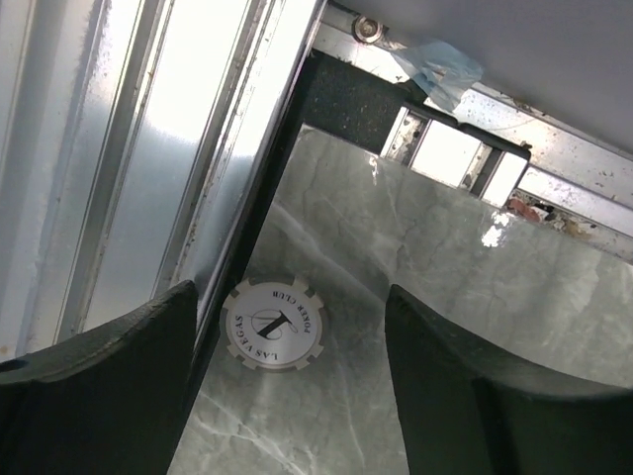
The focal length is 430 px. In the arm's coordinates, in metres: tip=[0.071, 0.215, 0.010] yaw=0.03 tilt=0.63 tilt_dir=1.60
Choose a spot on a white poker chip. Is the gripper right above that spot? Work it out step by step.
White poker chip: at (273, 316)
Where the gripper would land: (291, 286)
Offset right in the image: about -0.006 m
Offset up in the image: about -0.012 m
Image right, in the arm's axes = (cos(yaw), sin(yaw)) = (cos(0.03), sin(0.03)) = (1.000, 0.030)
Image up, in the arm's axes = (-sin(yaw), cos(yaw)) = (-0.030, 1.000)
Move = offset right * image right + offset up * image up = -0.006 * (1.000, 0.030) + (-0.012) * (-0.030, 1.000) = (-0.006, -0.012) m
New position = tip + move = (0.071, 0.215) + (-0.006, -0.012) = (0.065, 0.203) m
Distance to move = sqrt((-0.006)^2 + (-0.012)^2) = 0.013 m
Lined up (within 0.02 m)? 0.013 < 0.02, so yes
